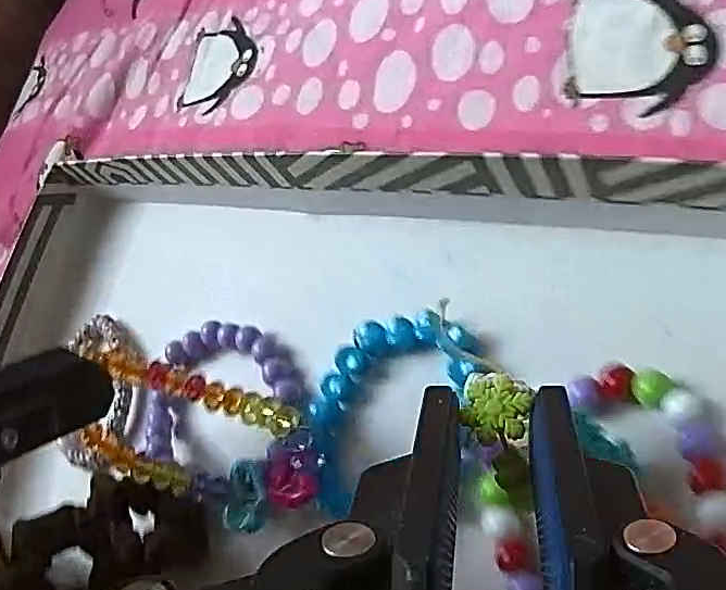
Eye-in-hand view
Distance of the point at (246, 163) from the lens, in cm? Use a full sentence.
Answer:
The point at (246, 163) sits 22.1 centimetres from the camera.
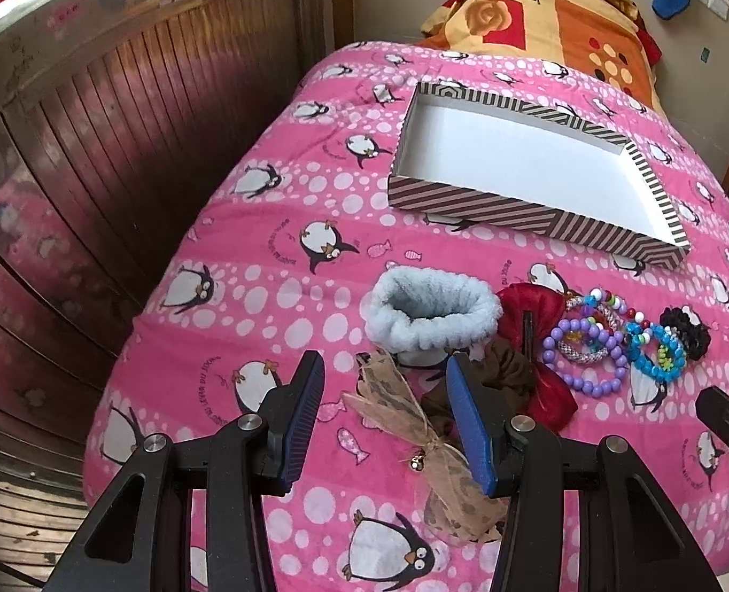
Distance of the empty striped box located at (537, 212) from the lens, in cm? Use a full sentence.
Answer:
The empty striped box located at (537, 212) sits 24.5 centimetres from the camera.
